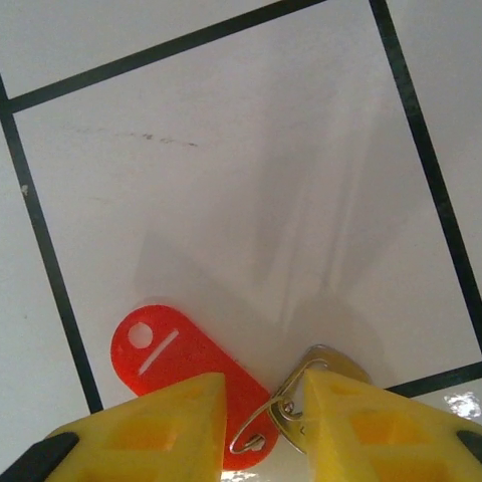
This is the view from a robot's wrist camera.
Operator: After the wrist spins the camera 360 degrees about its viewing axis, where does the small metal plate at x=323, y=356 appear, left or right?
Robot: right
Operator: To slip past the small metal plate at x=323, y=356 without contact, should the gripper travel along the right or left part of the frame?
Robot: left
